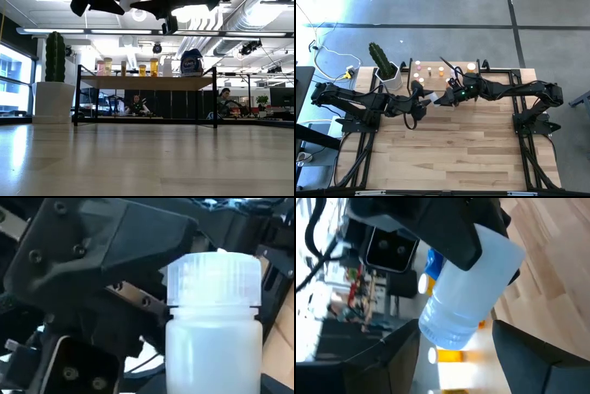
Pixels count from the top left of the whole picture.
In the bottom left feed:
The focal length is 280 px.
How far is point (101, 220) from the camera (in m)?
0.117
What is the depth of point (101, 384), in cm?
15.0
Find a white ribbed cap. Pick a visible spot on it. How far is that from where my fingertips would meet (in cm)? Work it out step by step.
Where the fingertips would meet: pixel (213, 385), depth ≈ 10.9 cm
White ribbed cap: pixel (214, 280), depth ≈ 8.9 cm
Forward = object depth - fingertip depth = 8.9 - 10.9 = -2.0 cm
Right of the fingertips ≈ -0.2 cm
Down from the fingertips ≈ -3.7 cm
Straight-line distance = √(forward² + right² + down²) = √((-2.0)² + (-0.2)² + (-3.7)²) = 4.2 cm
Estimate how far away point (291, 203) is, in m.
0.490
